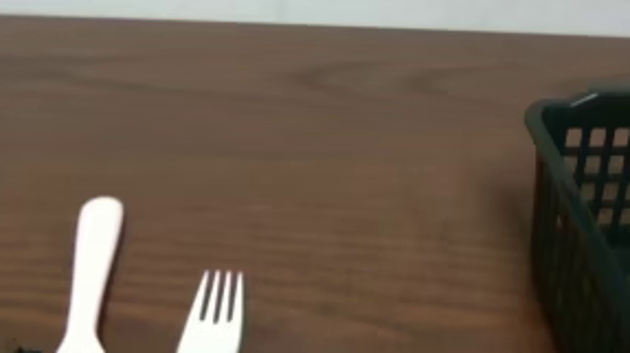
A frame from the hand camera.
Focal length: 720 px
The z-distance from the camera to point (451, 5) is 23.5in.
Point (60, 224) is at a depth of 15.4in.
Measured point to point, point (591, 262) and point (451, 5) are 15.3in apart.
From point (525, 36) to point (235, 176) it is 12.1in.
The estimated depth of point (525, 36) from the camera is 23.5in.
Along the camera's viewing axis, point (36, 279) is 14.1in out.
